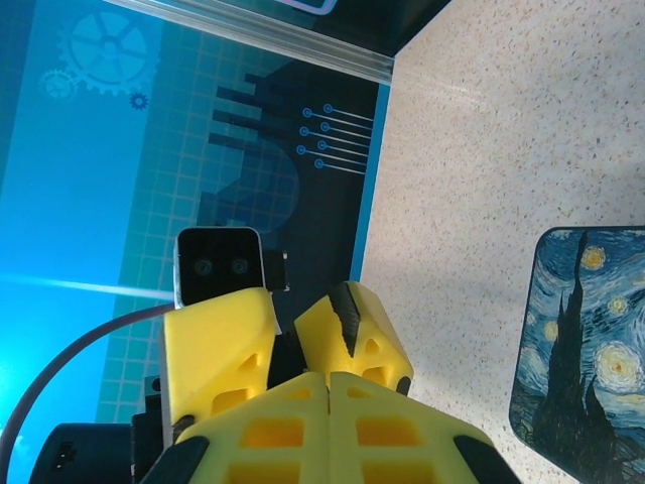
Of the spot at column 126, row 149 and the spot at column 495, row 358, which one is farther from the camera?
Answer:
spot at column 126, row 149
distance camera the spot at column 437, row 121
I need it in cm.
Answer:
53.5
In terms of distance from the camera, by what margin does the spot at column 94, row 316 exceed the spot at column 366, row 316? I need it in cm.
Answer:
54.1
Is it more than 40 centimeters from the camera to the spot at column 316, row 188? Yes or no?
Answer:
Yes.
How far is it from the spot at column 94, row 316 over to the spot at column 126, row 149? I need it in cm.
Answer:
28.6
